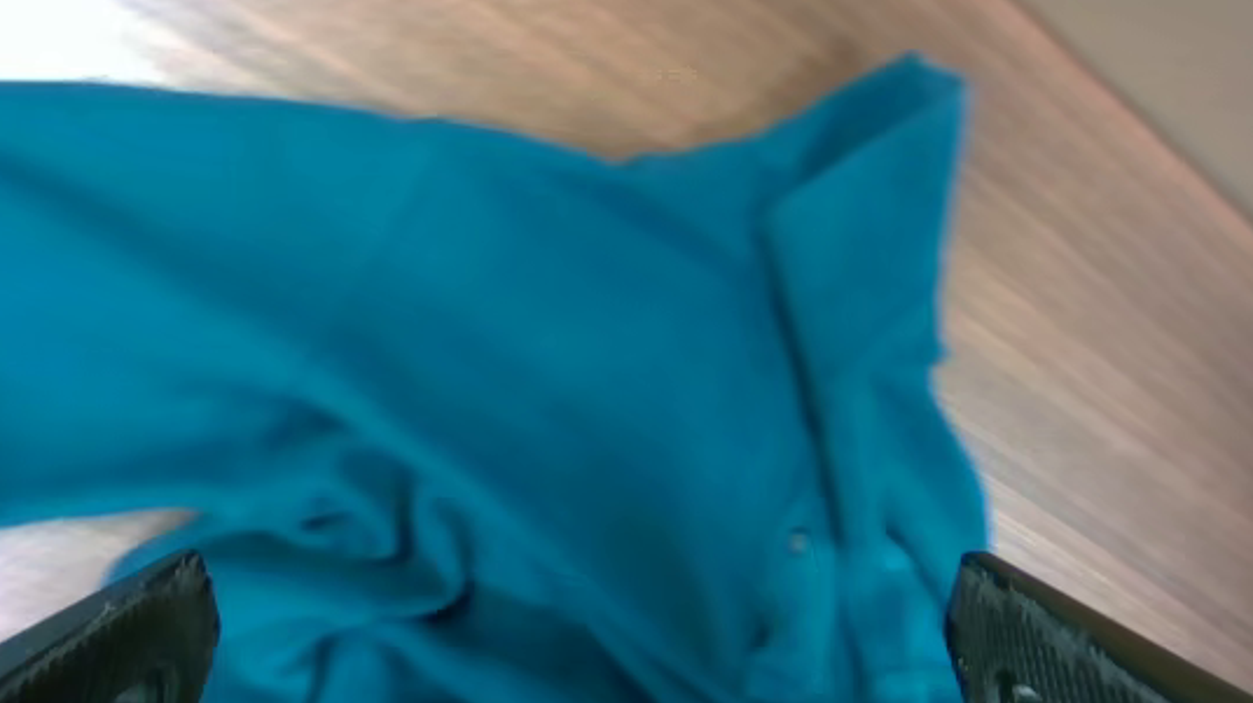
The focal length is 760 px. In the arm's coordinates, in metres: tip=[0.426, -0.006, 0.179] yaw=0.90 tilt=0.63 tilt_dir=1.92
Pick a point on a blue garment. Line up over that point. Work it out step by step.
Blue garment: at (510, 374)
Spot straight below the gripper: (409, 459)
Error right in the picture ≈ 0.038 m
Error up in the picture ≈ 0.028 m
Picture right, in the arm's axes = (cos(yaw), sin(yaw)) = (cos(0.90), sin(0.90)) = (0.622, 0.783)
Picture up, in the arm's axes = (-sin(yaw), cos(yaw)) = (-0.783, 0.622)
Move = error right · picture right + error up · picture up = 0.038 · (0.622, 0.783) + 0.028 · (-0.783, 0.622) = (0.002, 0.047) m
Target = tip + move = (0.426, -0.006) + (0.002, 0.047) = (0.428, 0.041) m
Distance to move = √(0.002² + 0.047²) = 0.047 m
Lined up before moving (within 0.02 m)? 0.047 ≥ 0.02, so no
